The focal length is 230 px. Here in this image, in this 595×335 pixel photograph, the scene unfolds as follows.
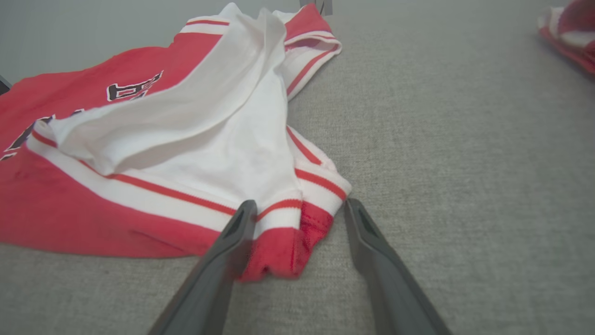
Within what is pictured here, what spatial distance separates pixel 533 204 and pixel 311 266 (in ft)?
0.285

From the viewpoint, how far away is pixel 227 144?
11.6cm

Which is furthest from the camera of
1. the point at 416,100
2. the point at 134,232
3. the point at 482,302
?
the point at 416,100

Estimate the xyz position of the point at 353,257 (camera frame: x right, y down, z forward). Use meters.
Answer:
(0.021, 0.027, 0.084)

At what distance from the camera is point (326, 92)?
0.476 feet

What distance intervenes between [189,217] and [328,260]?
64mm

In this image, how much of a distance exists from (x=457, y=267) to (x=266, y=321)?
0.068 metres

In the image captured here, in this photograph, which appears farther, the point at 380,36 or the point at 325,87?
the point at 380,36

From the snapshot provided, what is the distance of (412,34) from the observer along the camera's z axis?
17.5 centimetres

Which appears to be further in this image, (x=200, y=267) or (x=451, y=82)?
(x=451, y=82)

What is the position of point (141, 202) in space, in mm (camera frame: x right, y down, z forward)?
(-73, 8, 108)

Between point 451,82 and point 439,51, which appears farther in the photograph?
point 439,51

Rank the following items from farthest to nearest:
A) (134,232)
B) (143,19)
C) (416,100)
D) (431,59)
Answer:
1. (143,19)
2. (431,59)
3. (416,100)
4. (134,232)

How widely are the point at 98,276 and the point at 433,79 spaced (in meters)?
0.205

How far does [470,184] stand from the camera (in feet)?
0.299

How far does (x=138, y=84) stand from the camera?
7.77 inches

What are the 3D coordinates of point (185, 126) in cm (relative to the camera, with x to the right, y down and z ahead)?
(-5.8, -3.1, 12.0)

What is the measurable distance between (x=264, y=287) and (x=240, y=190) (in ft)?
0.143

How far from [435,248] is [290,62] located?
14.2cm

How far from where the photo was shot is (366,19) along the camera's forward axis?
0.694ft

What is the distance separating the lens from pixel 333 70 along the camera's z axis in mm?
159

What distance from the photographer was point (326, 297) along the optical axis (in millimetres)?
79

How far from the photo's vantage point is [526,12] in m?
0.170
